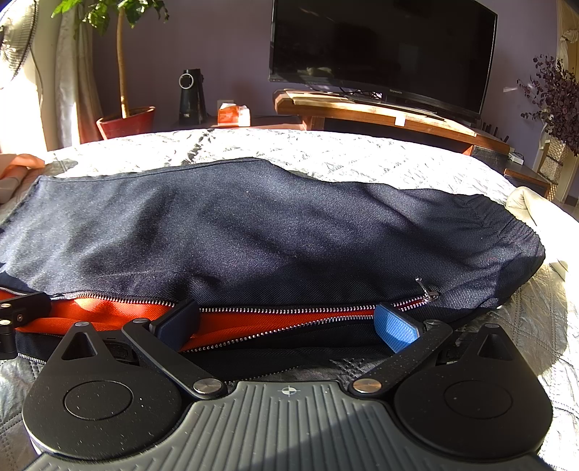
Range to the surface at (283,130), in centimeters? The camera is 46.5 centimeters from the surface at (283,130).
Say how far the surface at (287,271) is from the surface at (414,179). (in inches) Somewhere around 10.6 inches.
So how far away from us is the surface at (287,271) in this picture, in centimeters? 17.7 centimeters.
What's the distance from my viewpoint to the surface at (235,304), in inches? Its depth is about 5.9 inches.
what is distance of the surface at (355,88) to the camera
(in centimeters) The depth is 94.1 centimeters.
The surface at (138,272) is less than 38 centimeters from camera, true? yes
